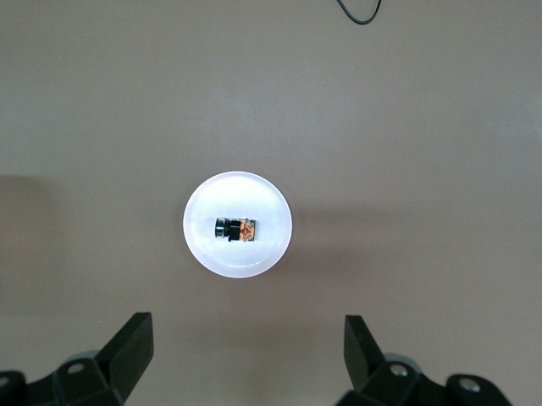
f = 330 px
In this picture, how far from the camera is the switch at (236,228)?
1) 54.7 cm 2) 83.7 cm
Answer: 1) 54.7 cm
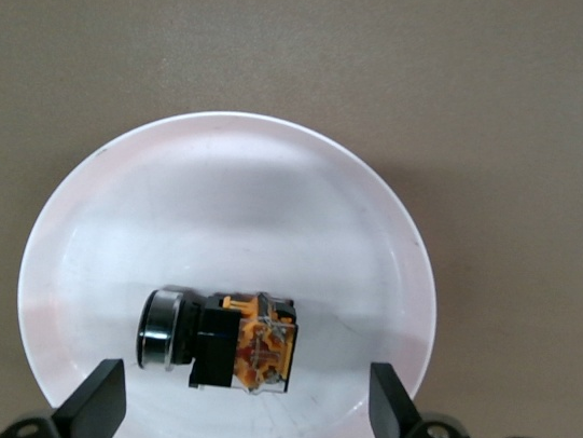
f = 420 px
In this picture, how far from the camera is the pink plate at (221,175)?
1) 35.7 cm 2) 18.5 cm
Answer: 2) 18.5 cm
